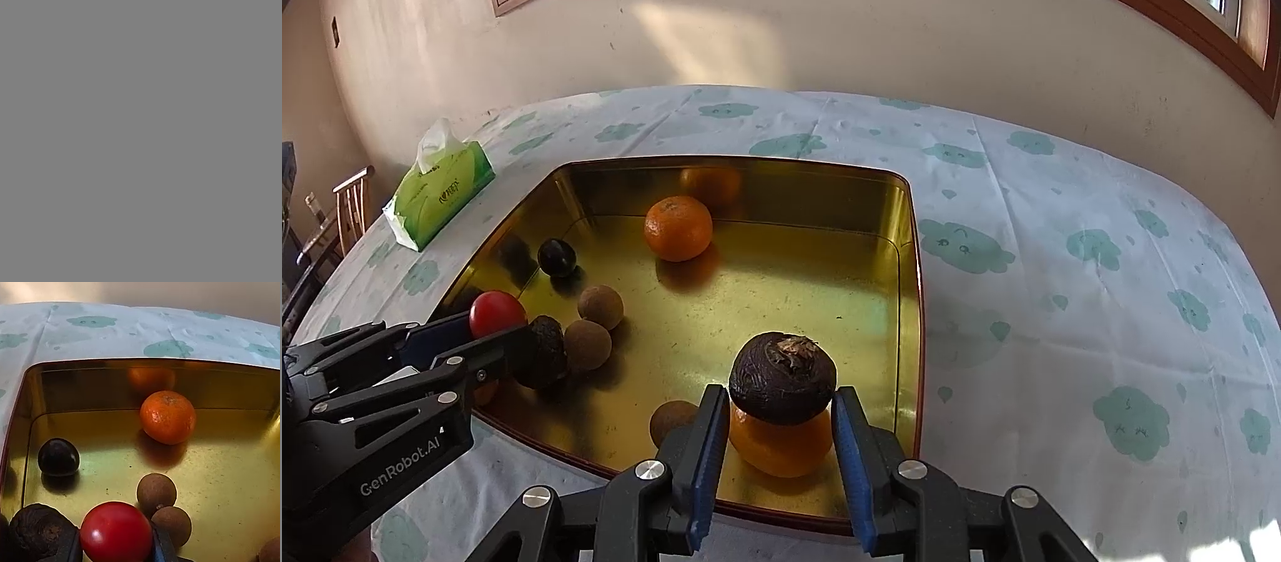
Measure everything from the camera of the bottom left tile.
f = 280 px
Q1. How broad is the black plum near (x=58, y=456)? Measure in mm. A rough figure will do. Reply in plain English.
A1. The black plum near (x=58, y=456) measures 27 mm across.

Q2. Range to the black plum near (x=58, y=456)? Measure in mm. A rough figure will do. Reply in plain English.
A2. The camera sees the black plum near (x=58, y=456) at a depth of 175 mm.

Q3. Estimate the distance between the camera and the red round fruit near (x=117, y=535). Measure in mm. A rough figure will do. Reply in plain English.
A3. From where the picture was taken, the red round fruit near (x=117, y=535) is about 102 mm away.

